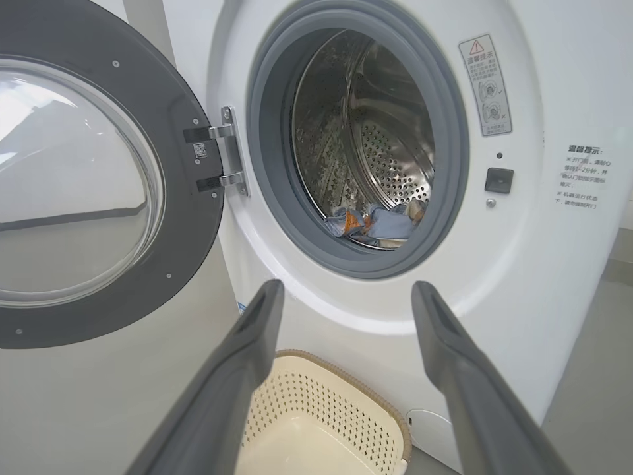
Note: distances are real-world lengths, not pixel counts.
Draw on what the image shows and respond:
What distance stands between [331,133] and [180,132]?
0.339 metres

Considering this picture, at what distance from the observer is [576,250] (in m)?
0.241

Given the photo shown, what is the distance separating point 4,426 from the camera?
0.623m

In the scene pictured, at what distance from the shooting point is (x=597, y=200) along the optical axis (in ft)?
0.723

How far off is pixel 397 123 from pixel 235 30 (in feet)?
1.216

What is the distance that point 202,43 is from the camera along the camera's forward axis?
0.442 meters

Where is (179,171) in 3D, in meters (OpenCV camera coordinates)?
(-0.202, -0.096, 0.478)

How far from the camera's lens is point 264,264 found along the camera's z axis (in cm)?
57.8

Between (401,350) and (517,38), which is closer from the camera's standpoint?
(517,38)

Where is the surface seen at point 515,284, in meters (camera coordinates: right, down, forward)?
(0.181, 0.043, 0.284)

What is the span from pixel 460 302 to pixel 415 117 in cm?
42.1

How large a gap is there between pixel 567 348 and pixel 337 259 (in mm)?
289

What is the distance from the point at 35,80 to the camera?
356 mm

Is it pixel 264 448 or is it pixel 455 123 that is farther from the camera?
pixel 264 448

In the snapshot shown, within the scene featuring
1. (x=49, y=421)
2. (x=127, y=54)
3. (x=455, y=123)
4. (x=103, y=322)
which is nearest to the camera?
(x=455, y=123)

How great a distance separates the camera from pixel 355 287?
0.465 metres

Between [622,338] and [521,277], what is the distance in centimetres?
59.2

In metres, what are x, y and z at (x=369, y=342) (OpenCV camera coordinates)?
(0.074, 0.151, 0.458)

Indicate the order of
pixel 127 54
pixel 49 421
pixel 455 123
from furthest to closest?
pixel 49 421
pixel 127 54
pixel 455 123

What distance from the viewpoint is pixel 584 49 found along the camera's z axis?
7.70 inches

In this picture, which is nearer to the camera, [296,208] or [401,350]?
[401,350]

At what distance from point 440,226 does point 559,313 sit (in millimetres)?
131

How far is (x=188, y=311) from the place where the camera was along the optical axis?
912 millimetres
